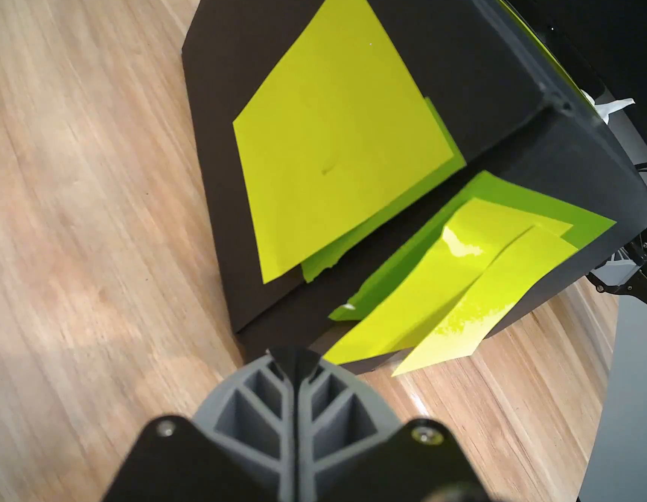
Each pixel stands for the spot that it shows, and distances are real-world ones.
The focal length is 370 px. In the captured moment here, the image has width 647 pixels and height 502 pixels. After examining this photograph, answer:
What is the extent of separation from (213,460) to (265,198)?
10.1 cm

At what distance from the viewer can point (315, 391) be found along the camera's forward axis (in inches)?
3.70

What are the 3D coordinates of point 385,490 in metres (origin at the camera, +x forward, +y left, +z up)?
(0.061, -0.011, -0.042)

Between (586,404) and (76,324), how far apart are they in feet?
1.600

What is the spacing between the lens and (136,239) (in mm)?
166

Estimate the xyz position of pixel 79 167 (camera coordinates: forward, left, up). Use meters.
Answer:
(0.164, 0.119, 0.042)

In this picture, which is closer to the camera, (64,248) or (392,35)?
(392,35)

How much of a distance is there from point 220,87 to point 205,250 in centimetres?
8.6

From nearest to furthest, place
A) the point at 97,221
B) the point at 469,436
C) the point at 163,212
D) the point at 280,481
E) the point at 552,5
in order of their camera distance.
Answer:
the point at 280,481 < the point at 97,221 < the point at 163,212 < the point at 469,436 < the point at 552,5

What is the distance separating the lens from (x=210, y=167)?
0.196 meters

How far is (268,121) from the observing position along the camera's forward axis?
0.480 ft

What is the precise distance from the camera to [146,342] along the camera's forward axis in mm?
148

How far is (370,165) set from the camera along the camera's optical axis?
0.101 m

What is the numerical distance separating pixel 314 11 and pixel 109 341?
0.149 m

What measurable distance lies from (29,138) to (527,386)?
0.403m

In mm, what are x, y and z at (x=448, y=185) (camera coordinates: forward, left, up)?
(86, -30, 15)

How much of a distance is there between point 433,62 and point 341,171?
0.124ft

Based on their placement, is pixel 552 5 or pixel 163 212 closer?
pixel 163 212

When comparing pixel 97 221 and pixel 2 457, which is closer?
pixel 2 457

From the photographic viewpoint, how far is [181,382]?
150 millimetres

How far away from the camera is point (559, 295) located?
0.462 meters

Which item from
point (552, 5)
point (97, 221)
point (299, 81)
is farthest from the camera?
point (552, 5)

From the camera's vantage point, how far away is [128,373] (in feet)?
0.454
